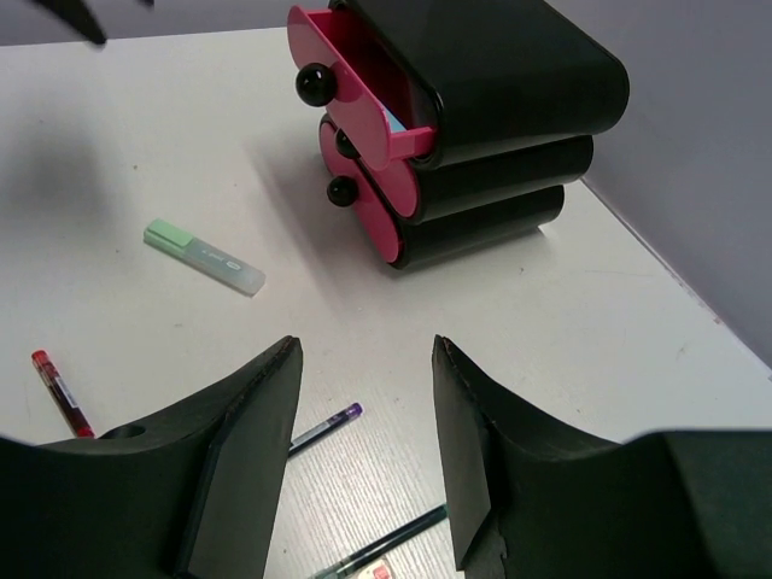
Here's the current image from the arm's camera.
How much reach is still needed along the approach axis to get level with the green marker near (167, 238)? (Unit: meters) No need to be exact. 0.22 meters
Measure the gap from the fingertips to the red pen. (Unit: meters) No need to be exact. 0.32 meters
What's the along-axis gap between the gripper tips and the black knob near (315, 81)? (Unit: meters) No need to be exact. 0.26 meters
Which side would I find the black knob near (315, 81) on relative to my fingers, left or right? left
